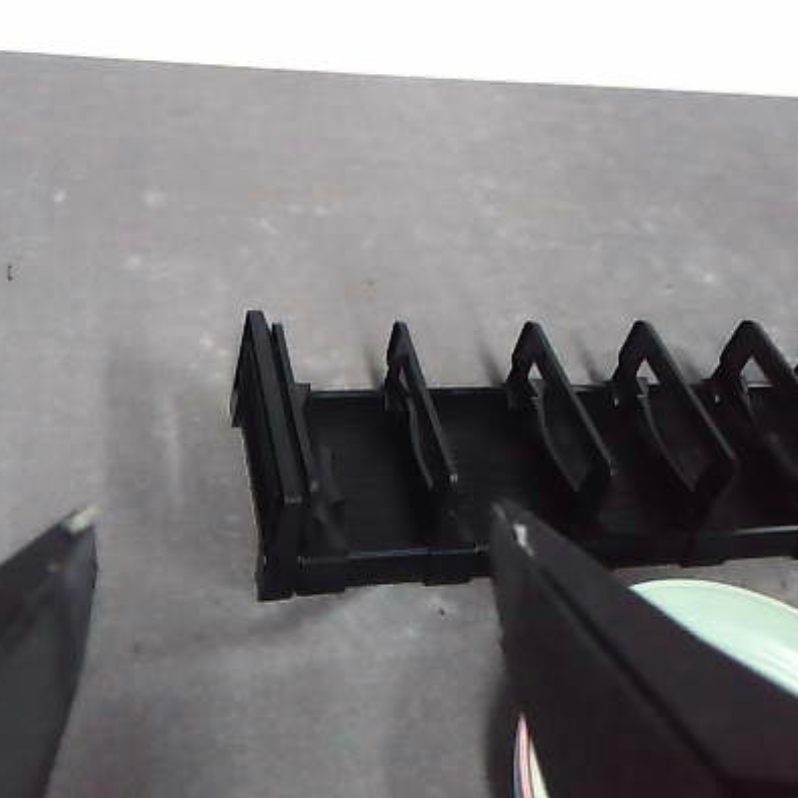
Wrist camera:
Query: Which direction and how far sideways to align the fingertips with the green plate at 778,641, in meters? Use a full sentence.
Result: The lateral offset of the green plate at 778,641 from the gripper fingertips is 0.229 meters to the right.
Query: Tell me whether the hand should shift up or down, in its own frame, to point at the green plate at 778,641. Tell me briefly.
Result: You'd move down.
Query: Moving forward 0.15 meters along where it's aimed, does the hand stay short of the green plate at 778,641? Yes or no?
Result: Yes.
